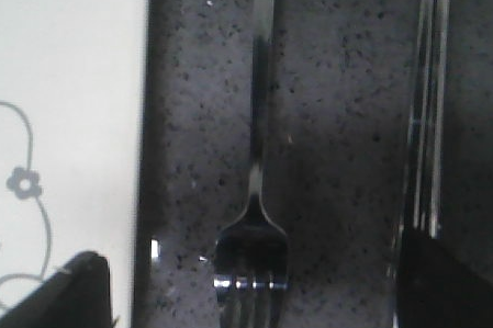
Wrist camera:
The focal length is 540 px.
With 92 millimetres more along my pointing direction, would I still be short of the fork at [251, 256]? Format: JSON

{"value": false}

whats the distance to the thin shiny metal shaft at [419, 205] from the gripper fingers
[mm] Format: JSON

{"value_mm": 92}

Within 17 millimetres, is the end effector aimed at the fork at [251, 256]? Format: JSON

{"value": false}

